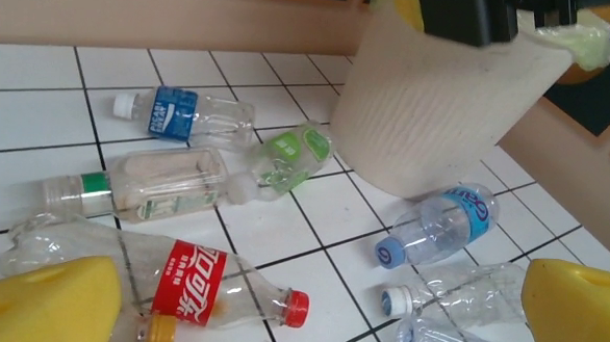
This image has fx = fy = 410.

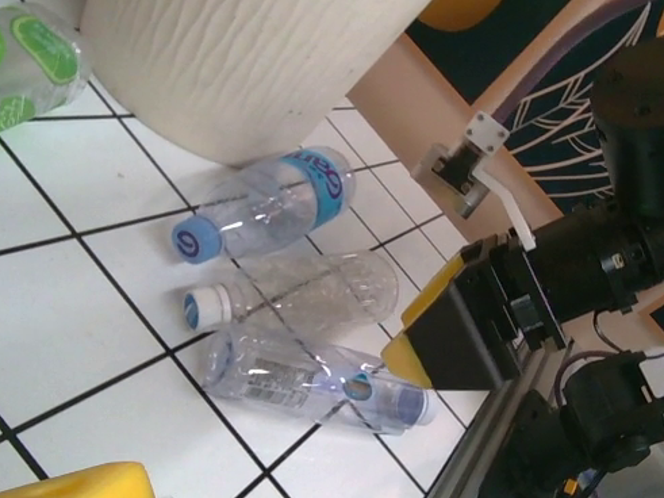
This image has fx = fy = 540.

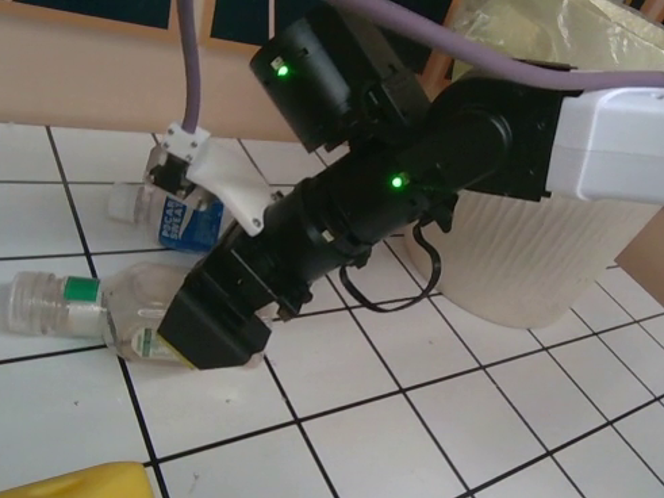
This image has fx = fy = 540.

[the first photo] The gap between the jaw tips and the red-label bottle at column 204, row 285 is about 26.1 centimeters.
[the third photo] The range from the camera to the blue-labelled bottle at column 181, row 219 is 43.7 centimeters.
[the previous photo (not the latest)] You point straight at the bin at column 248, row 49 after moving 12.5 centimeters left and 6.0 centimeters up.
